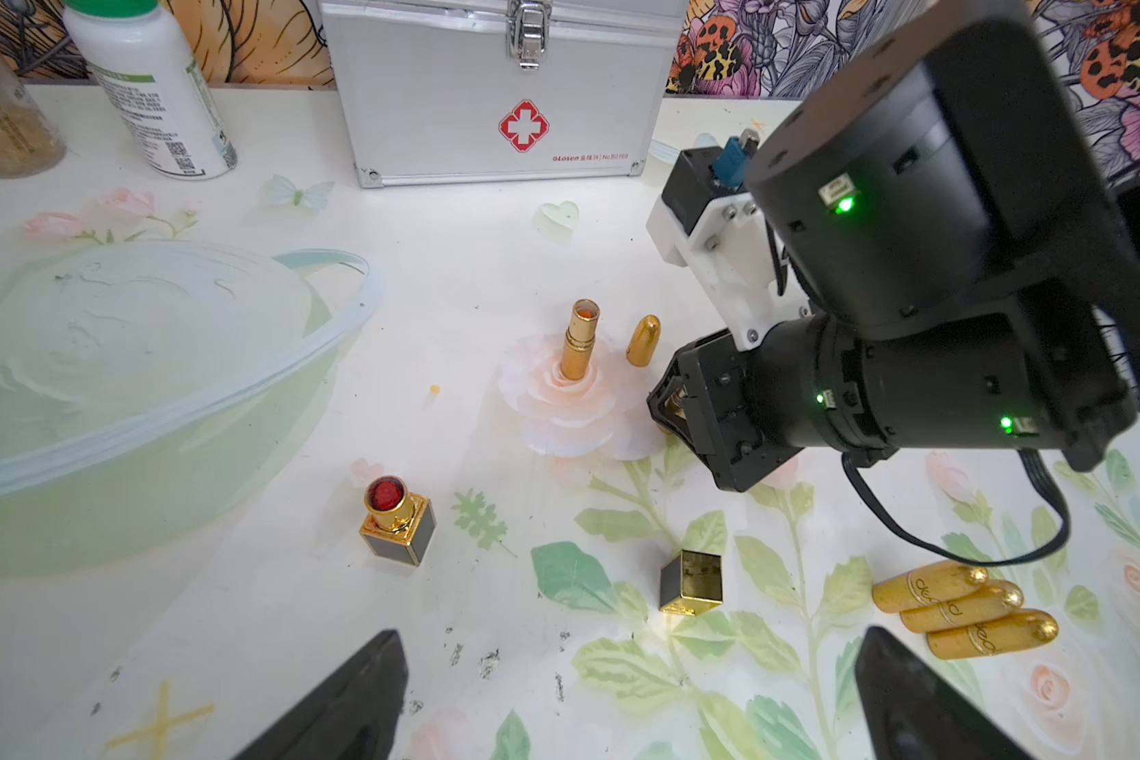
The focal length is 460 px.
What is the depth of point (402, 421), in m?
0.277
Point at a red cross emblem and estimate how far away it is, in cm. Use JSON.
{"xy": [525, 126], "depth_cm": 37.7}
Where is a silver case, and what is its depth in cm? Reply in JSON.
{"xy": [434, 81], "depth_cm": 32.3}
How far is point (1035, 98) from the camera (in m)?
0.095
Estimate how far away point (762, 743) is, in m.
0.240
